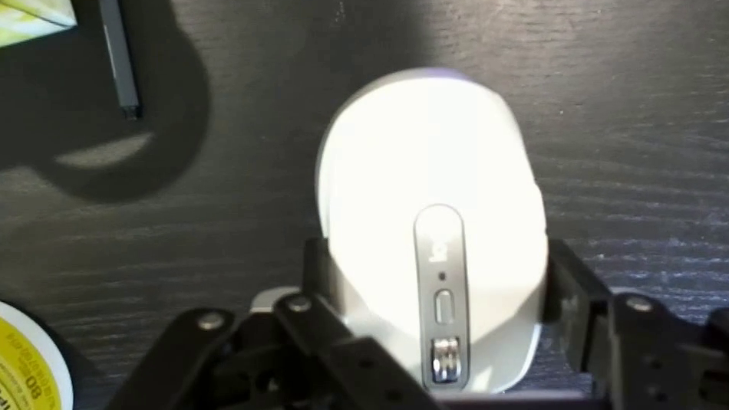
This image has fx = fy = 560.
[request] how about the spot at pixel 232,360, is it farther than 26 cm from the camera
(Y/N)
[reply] N
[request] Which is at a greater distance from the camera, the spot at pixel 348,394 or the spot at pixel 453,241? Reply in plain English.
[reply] the spot at pixel 453,241
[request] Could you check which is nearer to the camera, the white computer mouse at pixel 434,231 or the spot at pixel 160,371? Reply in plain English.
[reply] The spot at pixel 160,371, it seems.
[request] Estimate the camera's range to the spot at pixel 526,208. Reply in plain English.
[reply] It's about 15.2 cm away.
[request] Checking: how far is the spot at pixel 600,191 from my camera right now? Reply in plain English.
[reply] Depth: 30.0 cm.
